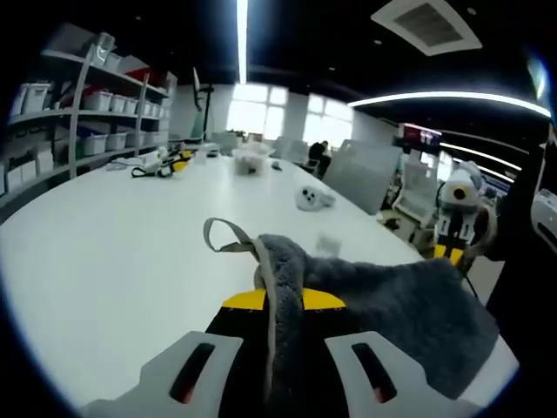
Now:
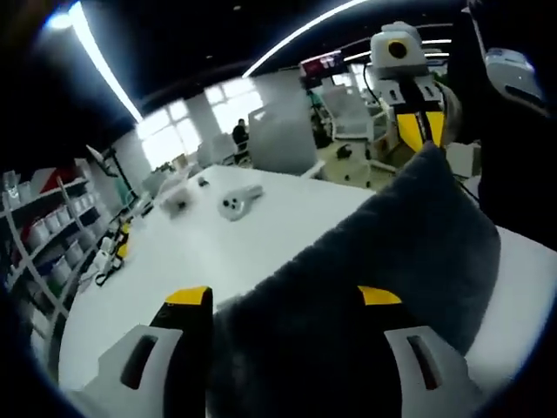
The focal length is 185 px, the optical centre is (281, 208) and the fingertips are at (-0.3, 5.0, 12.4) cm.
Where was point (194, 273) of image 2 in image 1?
[238, 223]
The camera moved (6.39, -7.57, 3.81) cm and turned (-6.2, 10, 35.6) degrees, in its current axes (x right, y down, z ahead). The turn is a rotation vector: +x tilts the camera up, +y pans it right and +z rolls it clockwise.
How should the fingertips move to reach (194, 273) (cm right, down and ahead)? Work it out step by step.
Match in image 1: (238, 223)
Lens distortion: too large to triangulate
Depth ≈ 29.4 cm
Right of the camera ≈ -15.9 cm
Down from the camera ≈ 11.9 cm
Offset = (right, down, depth) - fingertips = (-15.9, 11.9, 29.4) - (-0.3, 5.0, 12.4) = (-15.6, 6.9, 17.0) cm
Between the fingers? no
